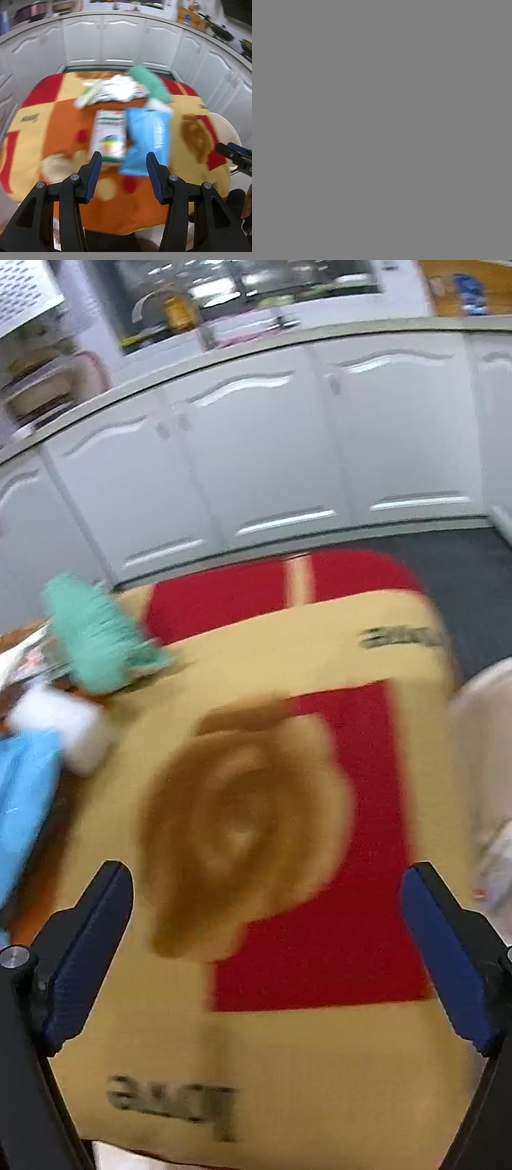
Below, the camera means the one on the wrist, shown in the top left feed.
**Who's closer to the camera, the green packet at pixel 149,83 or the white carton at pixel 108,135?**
The white carton, by the look of it.

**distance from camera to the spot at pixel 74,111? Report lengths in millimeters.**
It's roughly 257 millimeters from the lens.

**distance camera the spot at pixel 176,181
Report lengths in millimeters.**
71 millimeters from the camera.

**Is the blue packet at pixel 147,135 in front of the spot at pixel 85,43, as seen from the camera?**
yes

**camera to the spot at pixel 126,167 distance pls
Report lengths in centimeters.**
Approximately 18.7 centimeters.

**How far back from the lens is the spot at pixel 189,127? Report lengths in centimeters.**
I'd estimate 26.7 centimeters.

